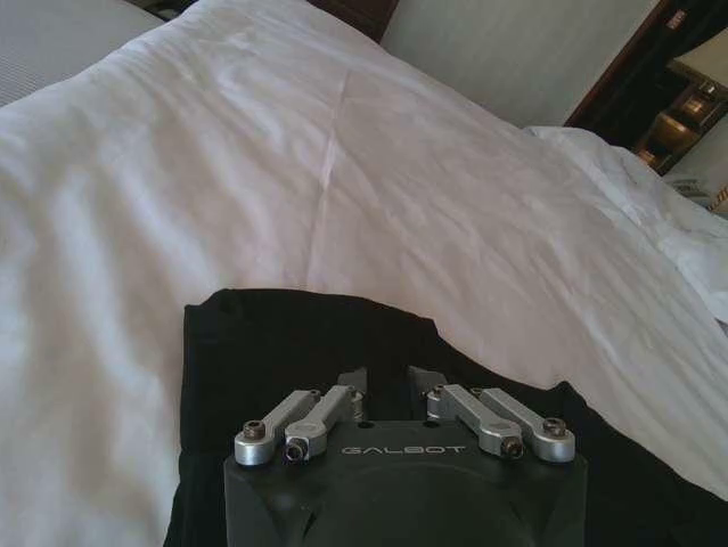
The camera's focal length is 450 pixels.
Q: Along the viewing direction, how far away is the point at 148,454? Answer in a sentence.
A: The camera's distance to the point at 148,454 comes out to 8.5 in.
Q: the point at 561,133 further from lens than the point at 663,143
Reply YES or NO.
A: NO
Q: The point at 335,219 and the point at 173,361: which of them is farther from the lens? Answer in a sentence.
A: Of the point at 335,219 and the point at 173,361, the camera is farther from the point at 335,219.
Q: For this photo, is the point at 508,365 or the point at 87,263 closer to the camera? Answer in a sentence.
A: Between the point at 508,365 and the point at 87,263, the lens is nearest to the point at 87,263.
